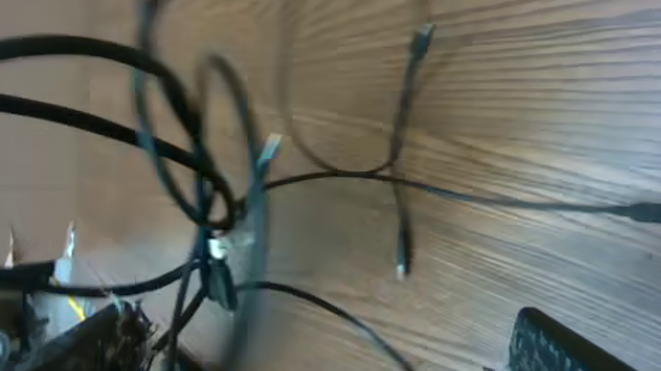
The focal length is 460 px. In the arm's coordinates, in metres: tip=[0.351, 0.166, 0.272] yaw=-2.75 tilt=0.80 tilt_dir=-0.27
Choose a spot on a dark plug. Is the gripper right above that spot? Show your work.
Dark plug: at (654, 210)
Spot straight below the gripper: (593, 223)
Error right in the picture ≈ 0.035 m
Error up in the picture ≈ 0.011 m
Picture right, in the arm's axes = (cos(yaw), sin(yaw)) = (cos(-2.75), sin(-2.75)) = (-0.924, -0.382)
Picture up, in the arm's axes = (-sin(yaw), cos(yaw)) = (0.382, -0.924)
Move = error right * picture right + error up * picture up = 0.035 * (-0.924, -0.382) + 0.011 * (0.382, -0.924) = (-0.028, -0.024) m
Goal = tip + move = (0.351, 0.166) + (-0.028, -0.024) = (0.323, 0.142) m
Distance to move = sqrt((-0.028)^2 + (-0.024)^2) = 0.037 m
Lined up (within 0.02 m)? 0.037 >= 0.02, so no
